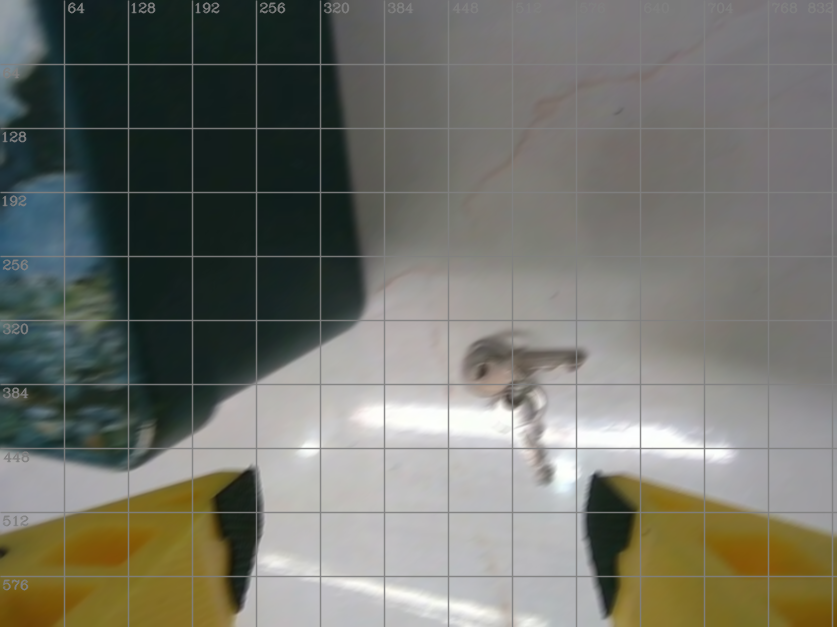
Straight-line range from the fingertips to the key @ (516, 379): 50 mm.
